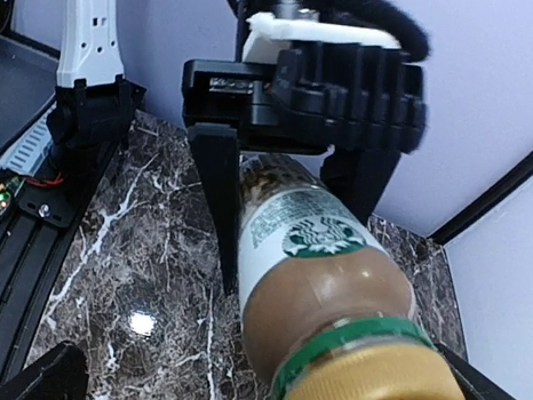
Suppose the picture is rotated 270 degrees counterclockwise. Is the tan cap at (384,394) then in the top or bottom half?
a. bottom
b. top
a. bottom

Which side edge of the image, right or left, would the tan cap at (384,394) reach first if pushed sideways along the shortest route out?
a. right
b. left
a. right

